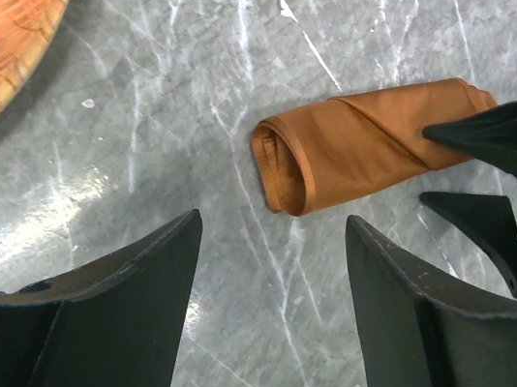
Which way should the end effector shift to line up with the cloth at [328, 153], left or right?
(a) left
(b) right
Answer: (b) right
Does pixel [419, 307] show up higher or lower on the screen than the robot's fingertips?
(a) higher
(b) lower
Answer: (b) lower
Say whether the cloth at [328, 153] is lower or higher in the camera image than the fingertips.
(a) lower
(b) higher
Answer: (b) higher
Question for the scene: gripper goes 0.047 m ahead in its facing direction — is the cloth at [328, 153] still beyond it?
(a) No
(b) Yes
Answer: (b) Yes
